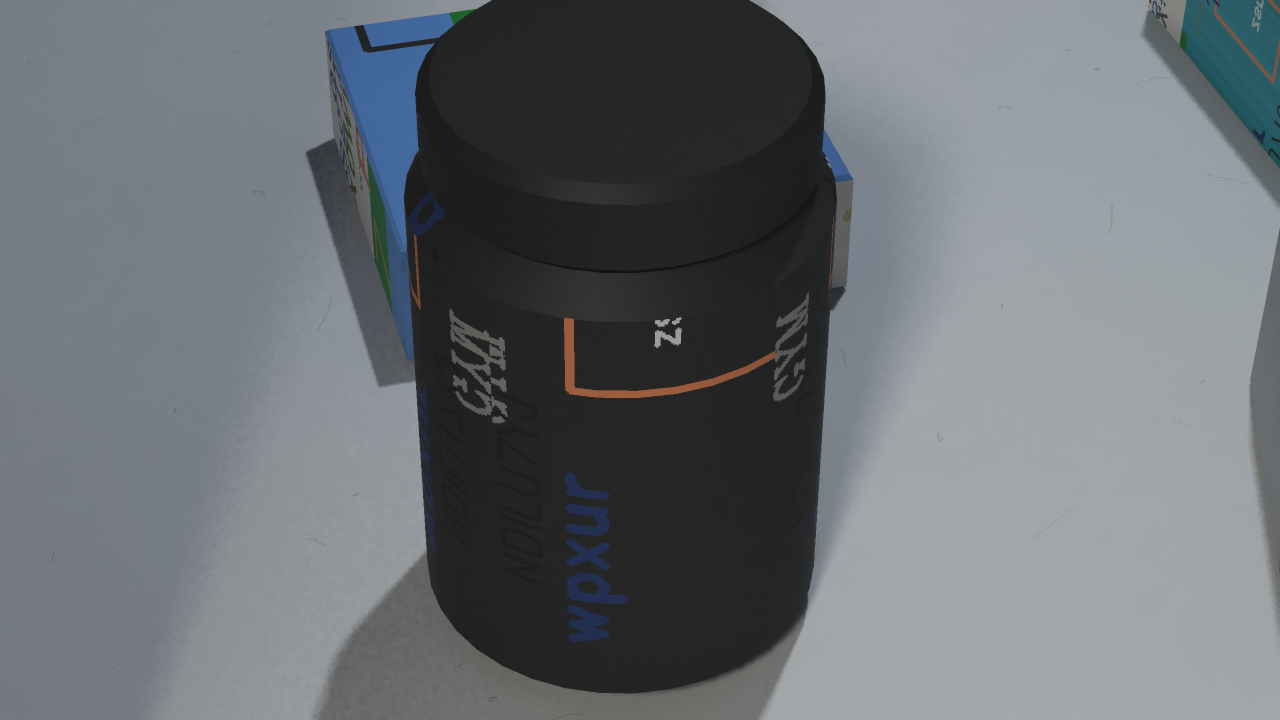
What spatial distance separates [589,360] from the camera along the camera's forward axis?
36.7 centimetres

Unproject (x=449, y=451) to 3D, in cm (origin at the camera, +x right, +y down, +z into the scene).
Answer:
(-2.8, 1.4, 39.4)

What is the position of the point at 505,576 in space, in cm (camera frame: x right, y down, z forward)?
(-2.0, 3.3, 40.0)

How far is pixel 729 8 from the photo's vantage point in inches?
15.25

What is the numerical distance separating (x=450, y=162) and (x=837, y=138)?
18.7 cm

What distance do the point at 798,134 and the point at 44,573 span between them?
0.511ft

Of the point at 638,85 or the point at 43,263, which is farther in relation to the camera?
the point at 43,263

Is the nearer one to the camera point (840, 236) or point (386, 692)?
point (386, 692)

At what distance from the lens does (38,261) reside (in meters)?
0.503

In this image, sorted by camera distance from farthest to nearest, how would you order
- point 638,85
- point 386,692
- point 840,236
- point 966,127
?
point 966,127, point 840,236, point 386,692, point 638,85

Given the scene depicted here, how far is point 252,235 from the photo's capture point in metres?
0.510

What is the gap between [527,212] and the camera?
1.172 ft

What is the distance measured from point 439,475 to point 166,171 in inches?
5.92

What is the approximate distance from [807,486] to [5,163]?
0.204m

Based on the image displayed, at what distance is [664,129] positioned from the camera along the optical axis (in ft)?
1.192

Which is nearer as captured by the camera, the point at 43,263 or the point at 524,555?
the point at 524,555

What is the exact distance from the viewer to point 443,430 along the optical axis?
1.290 feet

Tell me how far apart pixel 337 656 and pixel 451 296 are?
7.8 cm

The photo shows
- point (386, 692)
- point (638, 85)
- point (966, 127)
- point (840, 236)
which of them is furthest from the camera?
point (966, 127)

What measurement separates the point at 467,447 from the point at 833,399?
4.06 inches

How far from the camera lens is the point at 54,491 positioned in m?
0.453

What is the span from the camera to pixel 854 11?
1.883ft

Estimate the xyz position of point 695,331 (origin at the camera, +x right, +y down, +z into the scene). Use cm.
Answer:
(0.8, -0.4, 36.6)
